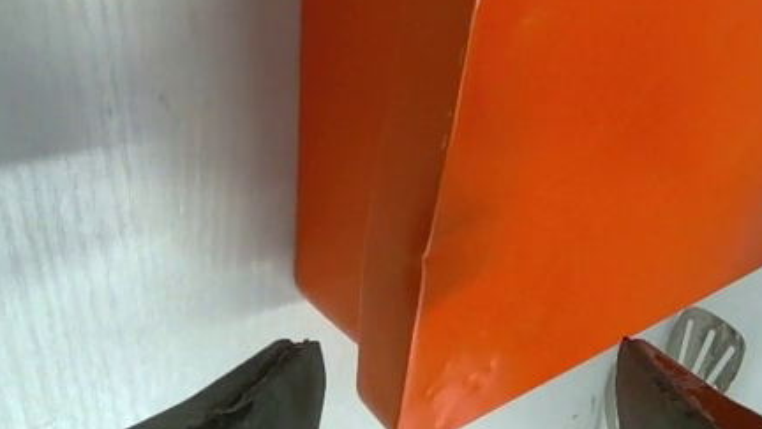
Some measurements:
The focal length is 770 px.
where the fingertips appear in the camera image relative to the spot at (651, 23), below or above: below
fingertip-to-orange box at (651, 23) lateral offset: 4.0 centimetres right
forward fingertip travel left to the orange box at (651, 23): 6.1 centimetres
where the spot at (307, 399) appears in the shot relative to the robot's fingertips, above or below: below
